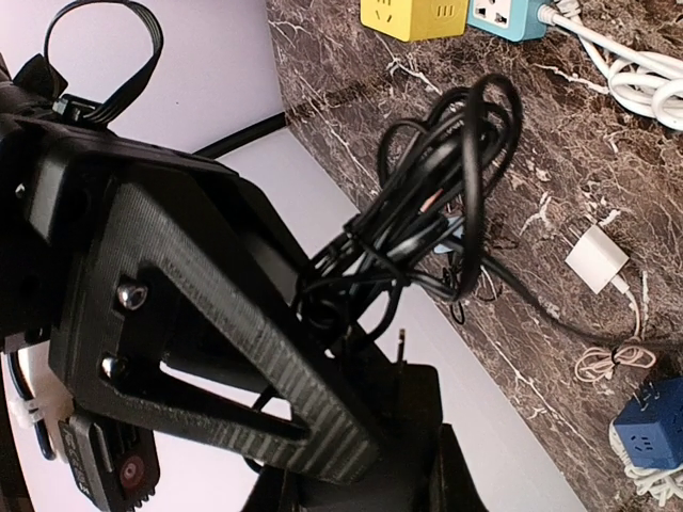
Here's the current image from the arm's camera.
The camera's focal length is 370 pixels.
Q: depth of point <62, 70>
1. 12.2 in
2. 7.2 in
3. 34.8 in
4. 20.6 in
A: 4. 20.6 in
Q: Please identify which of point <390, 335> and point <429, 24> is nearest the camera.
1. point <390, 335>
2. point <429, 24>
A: 2. point <429, 24>
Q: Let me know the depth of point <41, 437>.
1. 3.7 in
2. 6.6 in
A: 1. 3.7 in
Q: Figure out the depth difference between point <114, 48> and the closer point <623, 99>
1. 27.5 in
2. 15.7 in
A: 2. 15.7 in
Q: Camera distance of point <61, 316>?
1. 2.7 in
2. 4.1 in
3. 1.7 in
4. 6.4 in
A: 1. 2.7 in
